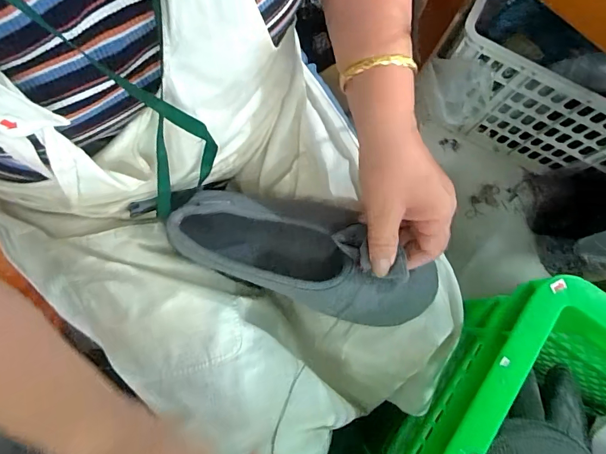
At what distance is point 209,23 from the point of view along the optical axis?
208 mm

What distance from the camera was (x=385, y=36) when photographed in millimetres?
300

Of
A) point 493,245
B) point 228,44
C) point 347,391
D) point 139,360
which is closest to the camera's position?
point 228,44

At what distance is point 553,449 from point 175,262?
0.364 meters

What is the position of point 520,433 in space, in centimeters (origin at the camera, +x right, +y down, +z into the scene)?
(19.1, 18.1, 34.2)

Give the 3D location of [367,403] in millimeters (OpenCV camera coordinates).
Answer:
(63, 175, 389)

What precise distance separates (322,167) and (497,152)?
2.230ft

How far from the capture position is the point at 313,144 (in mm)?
399

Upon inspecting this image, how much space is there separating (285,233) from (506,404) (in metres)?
0.220

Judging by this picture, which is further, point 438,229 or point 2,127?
point 438,229

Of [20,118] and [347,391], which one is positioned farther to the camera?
[347,391]

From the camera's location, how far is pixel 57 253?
1.138 ft

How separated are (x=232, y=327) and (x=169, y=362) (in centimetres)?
5.8

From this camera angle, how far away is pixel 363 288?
13.01 inches

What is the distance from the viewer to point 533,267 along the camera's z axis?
2.754 ft

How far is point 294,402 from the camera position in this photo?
1.121 ft

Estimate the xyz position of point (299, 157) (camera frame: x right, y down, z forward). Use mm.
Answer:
(-3, -70, 393)

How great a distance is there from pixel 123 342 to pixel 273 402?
0.137 meters

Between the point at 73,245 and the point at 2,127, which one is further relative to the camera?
the point at 73,245

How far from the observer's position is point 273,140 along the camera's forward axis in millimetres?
399

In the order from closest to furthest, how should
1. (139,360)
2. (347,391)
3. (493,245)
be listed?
(139,360) < (347,391) < (493,245)

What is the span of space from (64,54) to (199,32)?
6.5cm

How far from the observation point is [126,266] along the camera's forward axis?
344 mm
